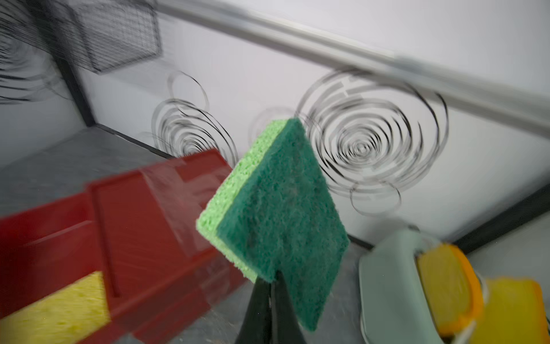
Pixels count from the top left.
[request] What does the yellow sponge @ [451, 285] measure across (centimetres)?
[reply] The span of the yellow sponge @ [451, 285] from edge to edge is 7.8 cm.
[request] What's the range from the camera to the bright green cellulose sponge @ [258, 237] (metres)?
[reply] The bright green cellulose sponge @ [258, 237] is at a depth of 0.079 m.
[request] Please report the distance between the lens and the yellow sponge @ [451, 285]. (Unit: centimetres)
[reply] The camera is separated from the yellow sponge @ [451, 285] by 28.3 cm.
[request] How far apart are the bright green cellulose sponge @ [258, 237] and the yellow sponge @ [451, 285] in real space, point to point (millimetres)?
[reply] A straight line from the bright green cellulose sponge @ [258, 237] to the yellow sponge @ [451, 285] would be 366 mm long.
